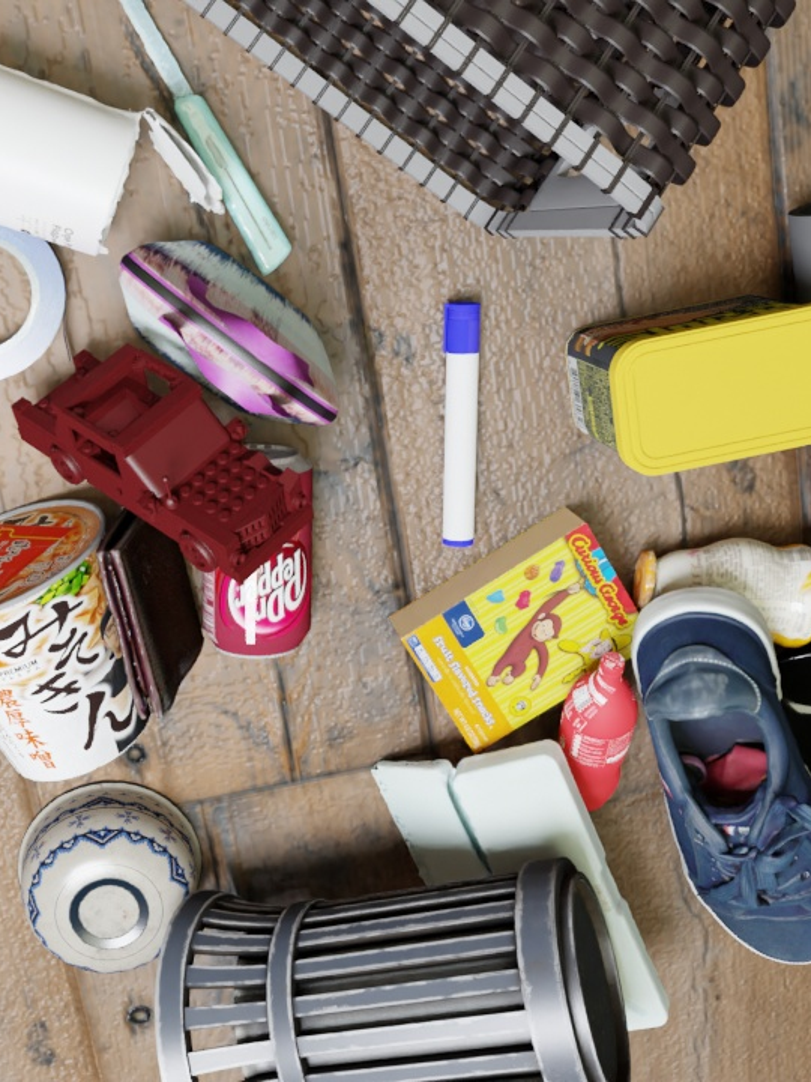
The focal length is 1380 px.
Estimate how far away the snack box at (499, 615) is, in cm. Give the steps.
Endpoints: (431, 687), (615, 570)
Actual size ≈ 13.2 cm
Apparent size = √((615 - 431)² + (687 - 570)²) = 218 px
Distance = focal length × actual size / apparent size = 1380 × 13.2 / 218 = 83.6 cm
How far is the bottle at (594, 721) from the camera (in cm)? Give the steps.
Endpoints: (623, 655), (582, 796)
Actual size ≈ 8.7 cm
Apparent size = √((623 - 582)² + (796 - 655)²) = 147 px
Distance = focal length × actual size / apparent size = 1380 × 8.7 / 147 = 81.7 cm
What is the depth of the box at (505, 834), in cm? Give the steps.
Endpoints: (508, 748), (630, 1030)
Actual size ≈ 18.7 cm
Apparent size = √((630 - 508)² + (1030 - 748)²) = 307 px
Distance = focal length × actual size / apparent size = 1380 × 18.7 / 307 = 84.1 cm
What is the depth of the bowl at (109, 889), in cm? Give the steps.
Endpoints: (108, 782), (108, 973)
Actual size ≈ 11.6 cm
Apparent size = 973 - 782 = 191 px
Distance = focal length × actual size / apparent size = 1380 × 11.6 / 191 = 83.8 cm
